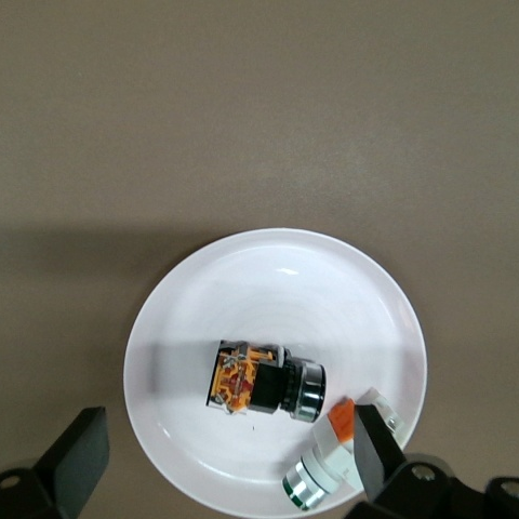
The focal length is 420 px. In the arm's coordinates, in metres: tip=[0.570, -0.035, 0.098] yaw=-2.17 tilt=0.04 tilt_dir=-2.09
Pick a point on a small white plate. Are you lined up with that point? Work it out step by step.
Small white plate: at (302, 291)
Going straight down, the gripper lands at: (232, 342)
Offset right in the image ~ 0.044 m
Offset up in the image ~ 0.029 m
Image right, in the arm's axes = (cos(yaw), sin(yaw)) = (cos(-2.17), sin(-2.17)) = (-0.564, -0.826)
Image up, in the arm's axes = (-sin(yaw), cos(yaw)) = (0.826, -0.564)
Move = offset right * image right + offset up * image up = 0.044 * (-0.564, -0.826) + 0.029 * (0.826, -0.564) = (-0.001, -0.053) m
Goal = tip + move = (0.570, -0.035) + (-0.001, -0.053) = (0.569, -0.088) m
Distance to move = sqrt((-0.001)**2 + (-0.053)**2) = 0.053 m
Lined up (within 0.02 m)? 0.053 >= 0.02, so no
